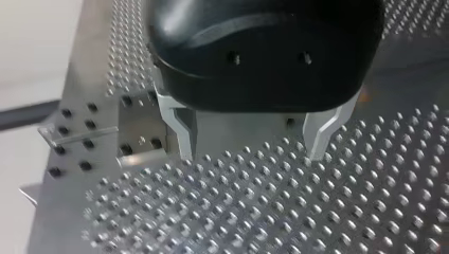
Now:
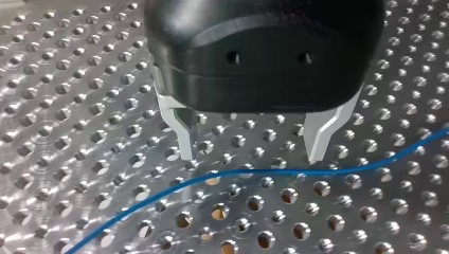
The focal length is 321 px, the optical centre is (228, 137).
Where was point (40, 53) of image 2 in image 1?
[188, 196]
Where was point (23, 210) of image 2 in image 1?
out of view
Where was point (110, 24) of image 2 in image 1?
[234, 167]
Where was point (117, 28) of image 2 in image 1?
[239, 169]
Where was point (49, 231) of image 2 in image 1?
out of view
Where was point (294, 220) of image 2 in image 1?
out of view
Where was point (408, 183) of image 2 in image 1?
out of view
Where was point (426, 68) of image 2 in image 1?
out of view
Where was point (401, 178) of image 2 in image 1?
out of view
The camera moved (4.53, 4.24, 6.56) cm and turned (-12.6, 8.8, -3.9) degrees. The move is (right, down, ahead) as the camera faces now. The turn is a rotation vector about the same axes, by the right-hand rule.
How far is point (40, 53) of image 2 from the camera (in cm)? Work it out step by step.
In image 1: (188, 196)
Lens distortion: small
Without the rotation = (188, 196) rotated by (12.6, -8.8, 3.9) degrees = (136, 121)
Shift in x = 136 − 40 = 96 px
Pixels from centre = 136 − 228 = -92 px
Depth = (focal length × move right − pixels from centre × move ahead) ÷ shift = (321 × 4.53 − (-92) × 6.56) ÷ 96 = (1454.13 − (-603.52)) ÷ 96 = 2057.65 ÷ 96 = 21.4 cm
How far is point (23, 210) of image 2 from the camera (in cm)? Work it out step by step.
In image 1: out of view, so can't triangulate
Depth by eye ≈ 16.9 cm
